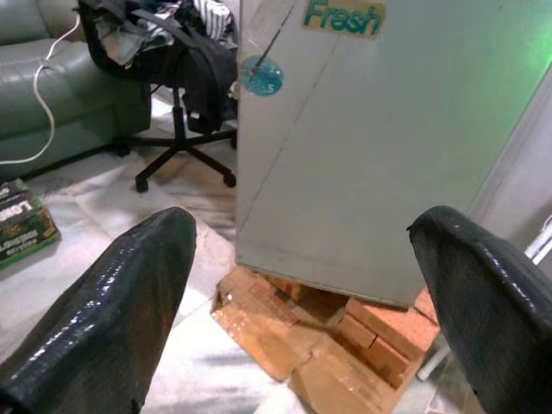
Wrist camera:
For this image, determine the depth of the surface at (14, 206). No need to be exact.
40 inches

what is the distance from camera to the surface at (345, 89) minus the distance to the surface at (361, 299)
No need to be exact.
-12 inches

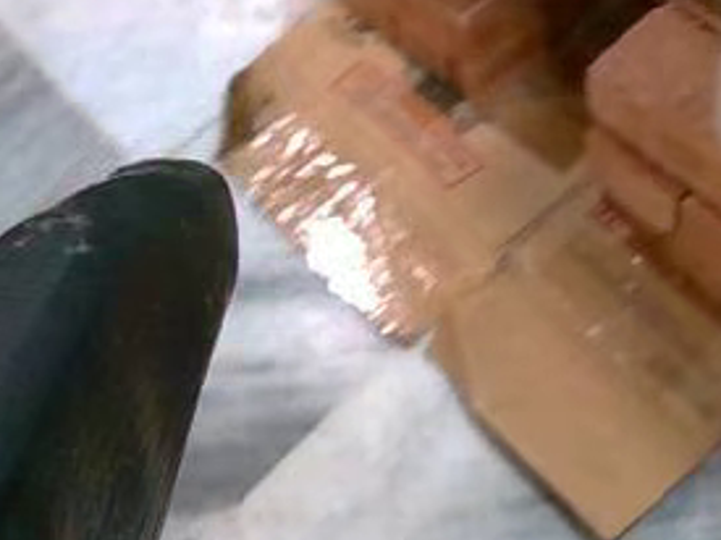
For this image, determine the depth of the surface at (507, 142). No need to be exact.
37 inches

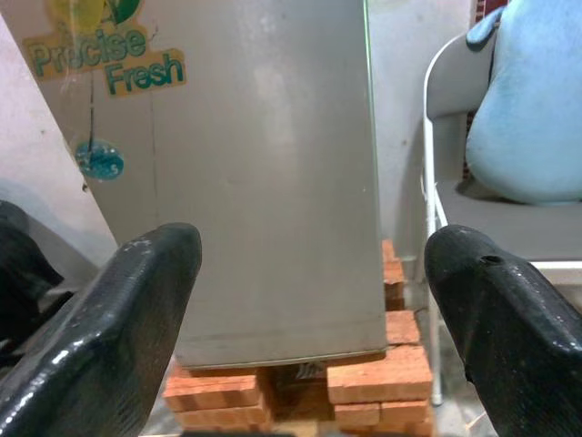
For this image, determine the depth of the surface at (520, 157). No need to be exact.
30 inches

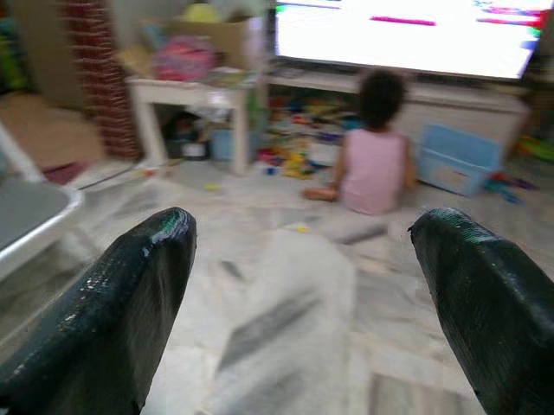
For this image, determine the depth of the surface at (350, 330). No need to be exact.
37 inches

